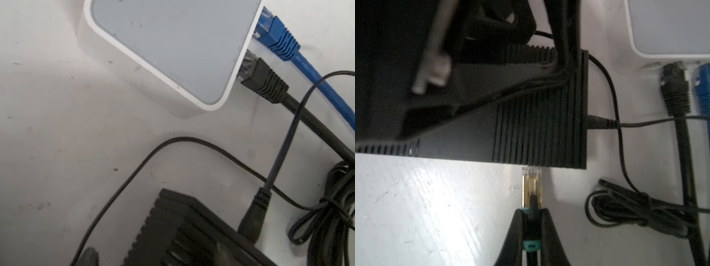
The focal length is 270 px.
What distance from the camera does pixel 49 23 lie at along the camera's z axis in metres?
0.11

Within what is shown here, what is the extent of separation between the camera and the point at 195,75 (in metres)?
0.12

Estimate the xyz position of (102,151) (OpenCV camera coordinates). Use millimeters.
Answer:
(-32, 7, 115)

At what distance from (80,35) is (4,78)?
0.03 meters

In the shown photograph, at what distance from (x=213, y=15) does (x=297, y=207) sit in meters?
0.11

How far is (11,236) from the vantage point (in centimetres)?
9.8

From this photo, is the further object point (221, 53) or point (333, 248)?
point (333, 248)

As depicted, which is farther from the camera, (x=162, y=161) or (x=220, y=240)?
(x=162, y=161)

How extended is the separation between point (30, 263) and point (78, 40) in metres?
0.08

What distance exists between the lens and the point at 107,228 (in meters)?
0.11

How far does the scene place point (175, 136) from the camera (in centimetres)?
13.2

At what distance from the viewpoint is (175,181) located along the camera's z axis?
13.0 cm

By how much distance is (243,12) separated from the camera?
0.13 metres

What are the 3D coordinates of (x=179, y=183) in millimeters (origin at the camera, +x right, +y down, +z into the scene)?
(0, 21, 131)

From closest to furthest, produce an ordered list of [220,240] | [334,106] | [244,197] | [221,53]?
1. [220,240]
2. [221,53]
3. [244,197]
4. [334,106]

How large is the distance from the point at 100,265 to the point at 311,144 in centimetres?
13.2

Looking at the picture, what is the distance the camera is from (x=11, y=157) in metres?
0.10

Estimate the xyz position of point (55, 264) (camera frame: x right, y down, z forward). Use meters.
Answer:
(-0.046, 0.046, 0.104)

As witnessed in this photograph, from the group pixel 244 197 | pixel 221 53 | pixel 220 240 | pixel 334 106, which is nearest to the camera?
pixel 220 240

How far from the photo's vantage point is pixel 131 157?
12.1 centimetres

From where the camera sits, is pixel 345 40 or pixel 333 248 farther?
pixel 345 40

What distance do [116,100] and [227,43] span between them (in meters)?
0.06

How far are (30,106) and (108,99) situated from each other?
3.2cm
